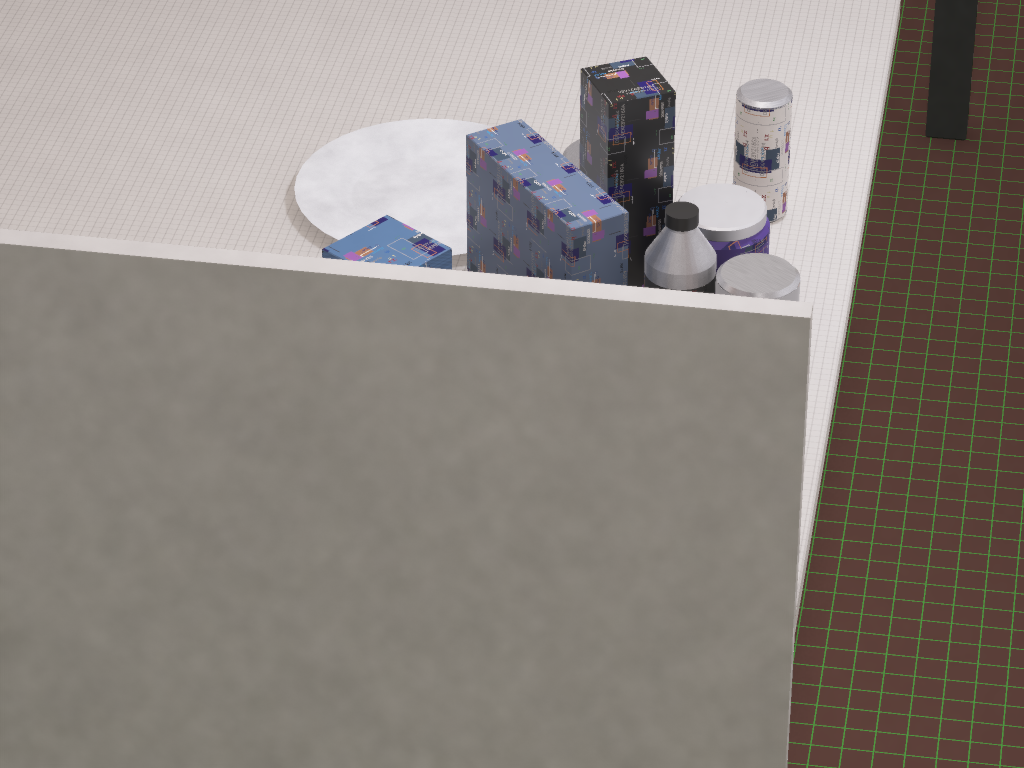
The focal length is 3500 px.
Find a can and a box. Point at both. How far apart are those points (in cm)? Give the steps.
Can: at (764, 142), depth ≈ 328.9 cm
Box: at (630, 146), depth ≈ 315.7 cm
Gap across the image ≈ 13.1 cm
Depth gap = 328.9 - 315.7 = 13.2 cm
Distance = √(gap across the image² + depth gap²) = √(13.1² + 13.2²) = 18.6 cm
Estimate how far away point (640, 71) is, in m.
3.171
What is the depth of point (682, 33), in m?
3.658
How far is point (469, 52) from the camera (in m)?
3.625
